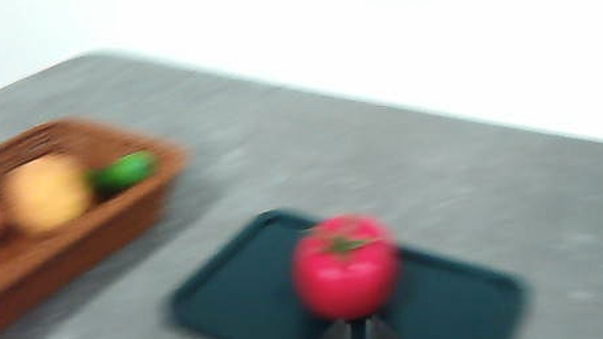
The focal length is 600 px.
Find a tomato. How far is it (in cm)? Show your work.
Position in the image: (346, 257)
Edge pixels: (293, 266), (396, 266)
Span in pixels = 396 - 293 = 103 px
Actual span ≈ 7.9 cm
Depth = focal length × actual span / span in pixels = 600 × 7.9 / 103 = 46.0 cm
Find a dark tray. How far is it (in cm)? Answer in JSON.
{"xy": [455, 310], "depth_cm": 47.7}
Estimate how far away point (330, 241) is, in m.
0.448
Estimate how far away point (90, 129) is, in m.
0.627
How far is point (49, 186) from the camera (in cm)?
53.2
